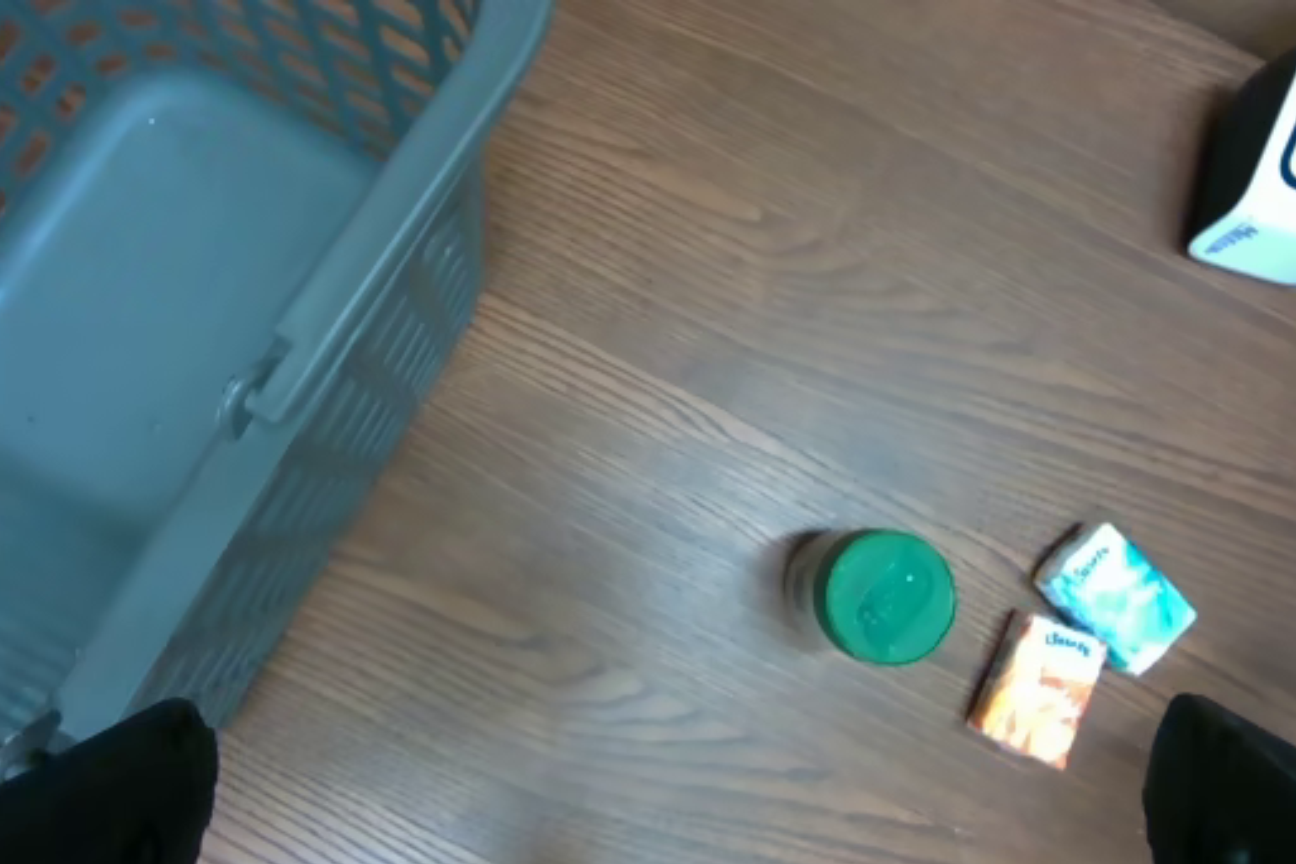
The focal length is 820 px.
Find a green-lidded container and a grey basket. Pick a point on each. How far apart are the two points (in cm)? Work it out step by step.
Green-lidded container: pixel (867, 577), depth ≈ 39.5 cm
Grey basket: pixel (165, 203), depth ≈ 46.9 cm
Difference across the image ≈ 43.5 cm
Depth difference = 46.9 - 39.5 = 7.4 cm
Straight-line distance = √(difference across the image² + depth difference²) = √(43.5² + 7.4²) = 44.1 cm
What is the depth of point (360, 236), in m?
0.23
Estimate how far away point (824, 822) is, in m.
0.47
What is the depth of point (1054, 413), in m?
0.50
